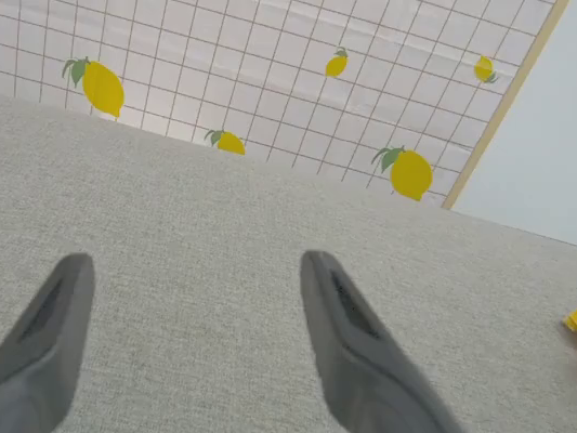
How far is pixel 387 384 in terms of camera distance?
0.257ft

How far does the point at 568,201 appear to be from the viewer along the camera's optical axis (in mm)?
1286

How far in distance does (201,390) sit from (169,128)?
800 mm

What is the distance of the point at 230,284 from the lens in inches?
11.72

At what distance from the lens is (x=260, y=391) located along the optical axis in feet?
0.795

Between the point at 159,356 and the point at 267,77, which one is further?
the point at 267,77

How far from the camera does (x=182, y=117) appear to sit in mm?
967

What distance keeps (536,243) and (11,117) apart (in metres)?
0.469

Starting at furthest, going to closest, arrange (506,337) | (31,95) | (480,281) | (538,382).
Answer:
1. (31,95)
2. (480,281)
3. (506,337)
4. (538,382)

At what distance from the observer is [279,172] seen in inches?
18.30

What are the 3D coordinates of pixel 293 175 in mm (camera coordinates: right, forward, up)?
(3, 470, 36)

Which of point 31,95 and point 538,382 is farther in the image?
point 31,95

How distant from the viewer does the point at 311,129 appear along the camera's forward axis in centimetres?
99.3

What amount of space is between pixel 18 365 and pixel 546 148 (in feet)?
4.218

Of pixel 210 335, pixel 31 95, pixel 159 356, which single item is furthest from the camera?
pixel 31 95

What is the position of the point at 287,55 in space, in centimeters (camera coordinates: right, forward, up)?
(-0.5, 92.3, 27.5)

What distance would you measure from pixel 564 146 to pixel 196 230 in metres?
1.085

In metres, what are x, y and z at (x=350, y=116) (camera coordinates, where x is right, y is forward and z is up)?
(0.104, 0.984, 0.179)

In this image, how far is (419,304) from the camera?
0.343 meters

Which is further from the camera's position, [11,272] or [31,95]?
[31,95]

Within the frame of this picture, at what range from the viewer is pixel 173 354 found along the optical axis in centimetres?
24.1

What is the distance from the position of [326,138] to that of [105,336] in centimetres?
80.7

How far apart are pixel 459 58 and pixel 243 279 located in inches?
30.24
